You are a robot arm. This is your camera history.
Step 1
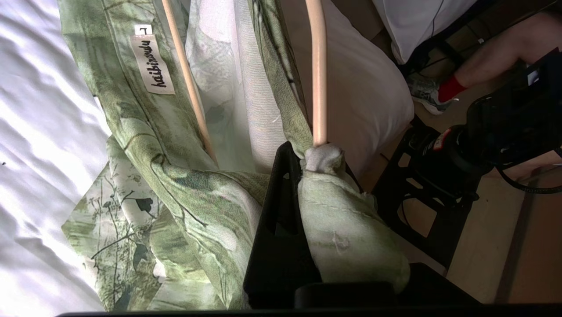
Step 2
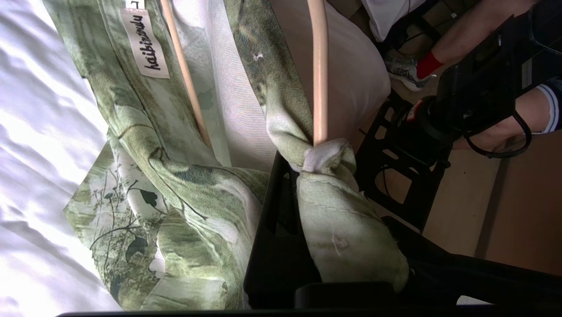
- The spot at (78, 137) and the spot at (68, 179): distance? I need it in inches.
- 2.0in
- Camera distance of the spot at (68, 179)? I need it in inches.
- 12.4in
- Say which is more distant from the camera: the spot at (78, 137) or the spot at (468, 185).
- the spot at (468, 185)
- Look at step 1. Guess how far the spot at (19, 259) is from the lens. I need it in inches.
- 11.0in
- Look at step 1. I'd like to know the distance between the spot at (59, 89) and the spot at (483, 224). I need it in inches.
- 61.4in
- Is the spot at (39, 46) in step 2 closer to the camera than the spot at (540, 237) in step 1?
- yep
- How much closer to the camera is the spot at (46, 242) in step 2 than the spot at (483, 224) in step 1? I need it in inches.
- 38.8in
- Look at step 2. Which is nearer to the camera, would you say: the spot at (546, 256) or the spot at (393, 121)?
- the spot at (393, 121)
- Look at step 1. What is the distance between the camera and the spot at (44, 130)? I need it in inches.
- 13.1in
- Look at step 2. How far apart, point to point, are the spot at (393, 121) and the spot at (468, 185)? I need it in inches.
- 44.9in
